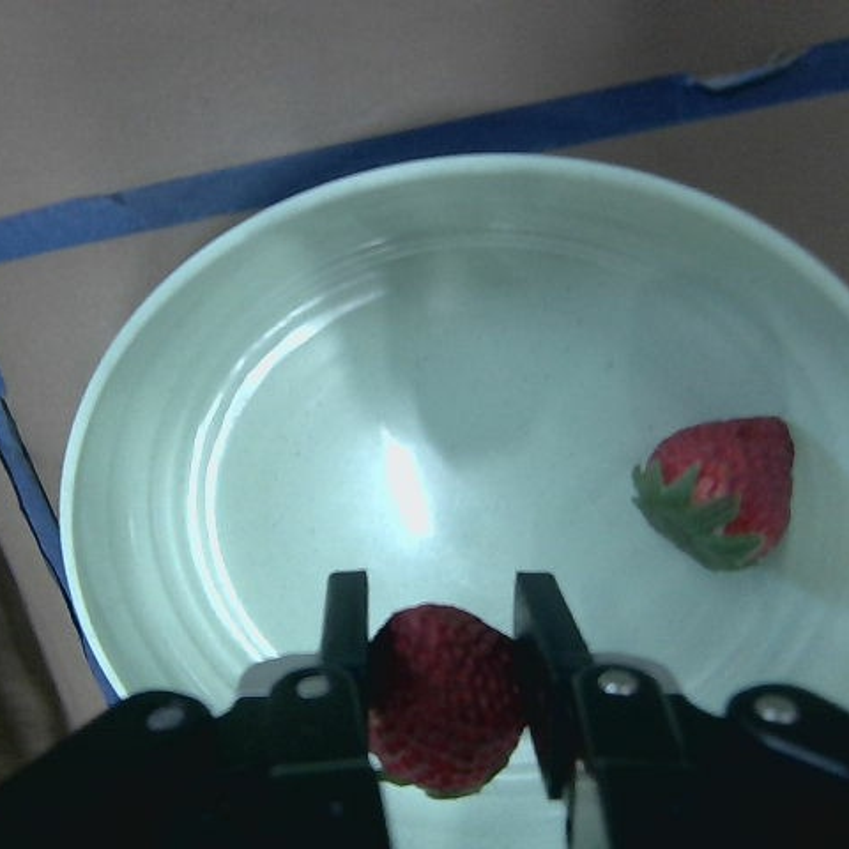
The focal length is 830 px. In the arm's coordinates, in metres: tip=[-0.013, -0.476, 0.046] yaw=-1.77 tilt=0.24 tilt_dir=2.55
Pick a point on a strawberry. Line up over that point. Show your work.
Strawberry: pixel (715, 481)
Where the gripper would land: (445, 622)
Offset right in the picture ≈ 0.053 m
Offset up in the picture ≈ 0.019 m
Picture right, in the arm's axes = (cos(yaw), sin(yaw)) = (cos(-1.77), sin(-1.77)) = (-0.198, -0.980)
Picture up, in the arm's axes = (-sin(yaw), cos(yaw)) = (0.980, -0.198)
Move = offset right * picture right + offset up * picture up = 0.053 * (-0.198, -0.980) + 0.019 * (0.980, -0.198) = (0.008, -0.056) m
Goal = tip + move = (-0.013, -0.476) + (0.008, -0.056) = (-0.005, -0.532) m
Length of the move = sqrt(0.008^2 + (-0.056)^2) = 0.057 m
Already lined up (within 0.02 m)? 0.057 >= 0.02, so no
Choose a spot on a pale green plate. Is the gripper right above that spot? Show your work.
Pale green plate: pixel (413, 379)
Where the gripper would land: (445, 622)
Offset right in the picture ≈ -0.009 m
Offset up in the picture ≈ 0.032 m
Picture right, in the arm's axes = (cos(yaw), sin(yaw)) = (cos(-1.77), sin(-1.77)) = (-0.198, -0.980)
Picture up, in the arm's axes = (-sin(yaw), cos(yaw)) = (0.980, -0.198)
Move = offset right * picture right + offset up * picture up = -0.009 * (-0.198, -0.980) + 0.032 * (0.980, -0.198) = (0.033, 0.002) m
Goal = tip + move = (-0.013, -0.476) + (0.033, 0.002) = (0.020, -0.474) m
Length of the move = sqrt(0.033^2 + 0.002^2) = 0.033 m
Lined up (within 0.02 m)? 0.033 >= 0.02, so no
